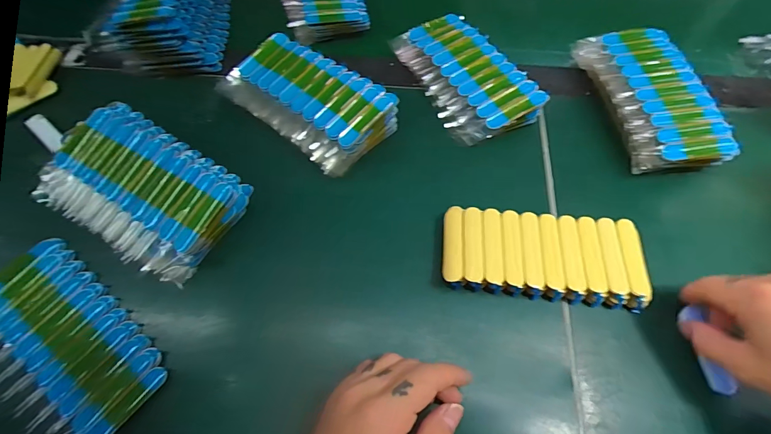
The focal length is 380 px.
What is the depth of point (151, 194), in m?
0.30
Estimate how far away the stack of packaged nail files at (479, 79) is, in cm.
38.7
